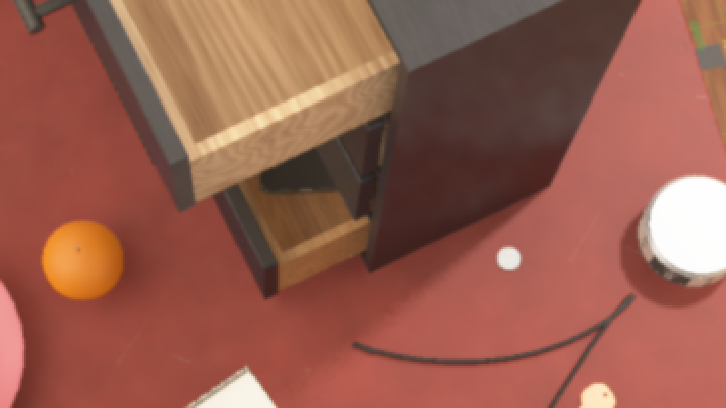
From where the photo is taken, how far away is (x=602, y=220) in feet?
4.920

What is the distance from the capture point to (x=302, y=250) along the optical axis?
1.387 metres

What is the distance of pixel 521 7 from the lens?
1053mm

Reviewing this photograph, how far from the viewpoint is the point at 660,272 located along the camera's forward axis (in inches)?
58.17

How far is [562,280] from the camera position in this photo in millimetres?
1484

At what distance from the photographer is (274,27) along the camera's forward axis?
1160 millimetres

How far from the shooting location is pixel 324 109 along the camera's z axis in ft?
3.560
